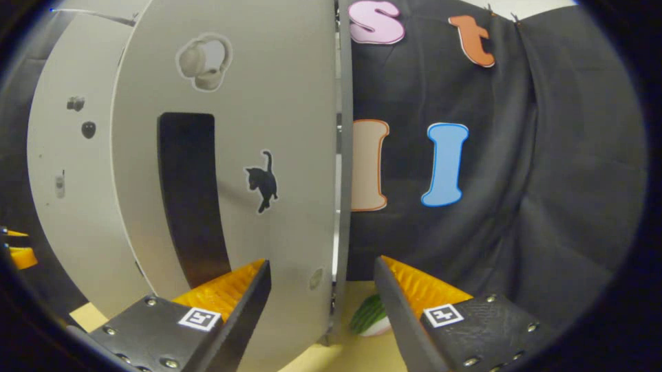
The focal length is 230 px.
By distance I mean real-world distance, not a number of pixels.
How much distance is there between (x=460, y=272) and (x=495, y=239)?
0.225 meters

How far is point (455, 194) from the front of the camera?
0.702m

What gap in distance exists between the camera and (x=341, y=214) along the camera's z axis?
32.9 centimetres

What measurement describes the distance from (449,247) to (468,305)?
2.722 feet

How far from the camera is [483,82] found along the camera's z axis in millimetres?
580

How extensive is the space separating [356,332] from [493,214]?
27.56 inches

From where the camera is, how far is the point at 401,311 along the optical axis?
0.297 ft

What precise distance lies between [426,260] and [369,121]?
0.642 meters

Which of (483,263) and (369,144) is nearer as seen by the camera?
(369,144)

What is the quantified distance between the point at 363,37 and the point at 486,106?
20.24 inches

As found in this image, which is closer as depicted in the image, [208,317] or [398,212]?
[208,317]

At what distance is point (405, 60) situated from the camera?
581mm

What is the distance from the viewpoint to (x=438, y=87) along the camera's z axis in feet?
1.975

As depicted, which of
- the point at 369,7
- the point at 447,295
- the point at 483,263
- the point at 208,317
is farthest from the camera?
the point at 483,263

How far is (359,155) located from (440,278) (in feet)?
2.318

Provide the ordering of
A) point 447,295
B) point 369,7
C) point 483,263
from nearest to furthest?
point 447,295 < point 369,7 < point 483,263

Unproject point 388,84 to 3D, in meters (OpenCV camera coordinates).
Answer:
(0.186, -0.359, 0.608)

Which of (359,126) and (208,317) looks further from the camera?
(359,126)

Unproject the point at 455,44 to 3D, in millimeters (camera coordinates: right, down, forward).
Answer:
(467, -568, 546)

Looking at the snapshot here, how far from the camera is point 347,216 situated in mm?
333

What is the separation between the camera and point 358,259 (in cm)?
79.0

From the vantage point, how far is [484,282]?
2.656 feet

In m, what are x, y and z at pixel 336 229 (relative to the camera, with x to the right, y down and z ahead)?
(0.008, 0.077, 0.339)
